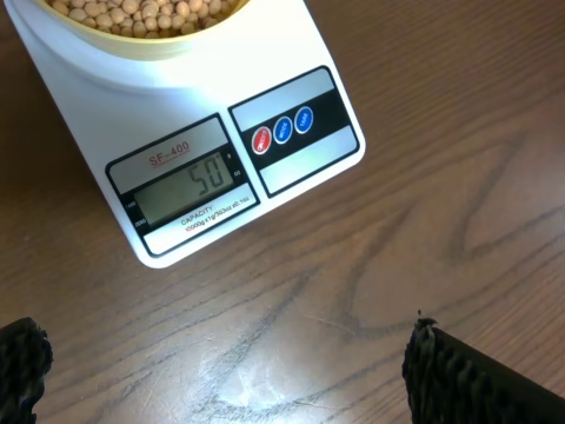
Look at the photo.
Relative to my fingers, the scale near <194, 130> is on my left.
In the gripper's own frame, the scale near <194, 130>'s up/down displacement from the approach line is 22 millimetres up.
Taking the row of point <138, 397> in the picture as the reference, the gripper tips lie above it.
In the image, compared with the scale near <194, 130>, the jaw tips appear lower.
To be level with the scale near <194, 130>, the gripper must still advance 132 millimetres.
